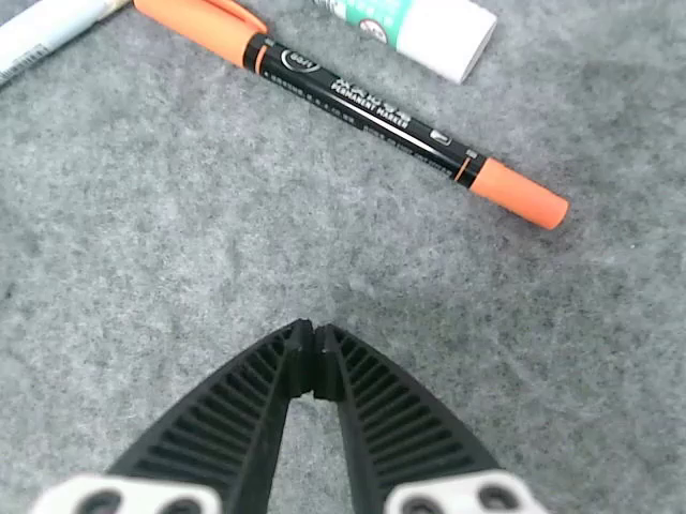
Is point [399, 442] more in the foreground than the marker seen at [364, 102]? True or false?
True.
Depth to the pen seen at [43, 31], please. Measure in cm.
14 centimeters.
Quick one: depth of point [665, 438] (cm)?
13 centimeters.
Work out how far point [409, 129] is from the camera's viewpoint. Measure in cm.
13 centimeters.
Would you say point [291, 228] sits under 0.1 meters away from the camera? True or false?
False.
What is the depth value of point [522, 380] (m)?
0.13 meters.
